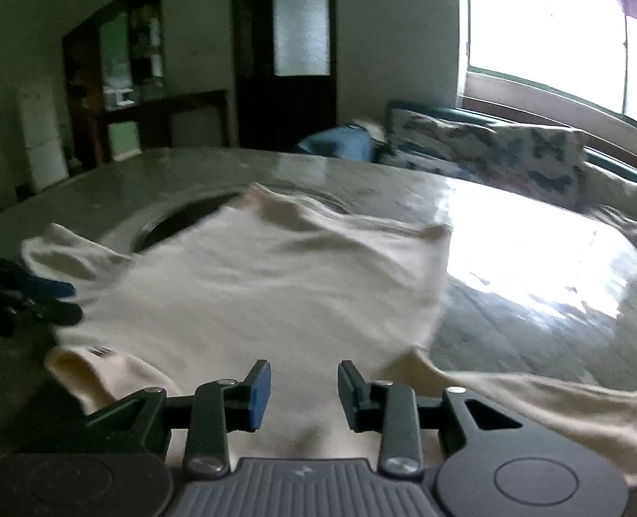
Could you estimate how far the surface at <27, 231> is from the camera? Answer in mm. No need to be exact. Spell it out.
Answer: four hundred four millimetres
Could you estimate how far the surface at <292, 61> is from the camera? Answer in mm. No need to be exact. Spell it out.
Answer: two thousand four hundred seventy-nine millimetres
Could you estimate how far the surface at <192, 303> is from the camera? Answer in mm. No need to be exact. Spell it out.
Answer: two hundred forty-seven millimetres
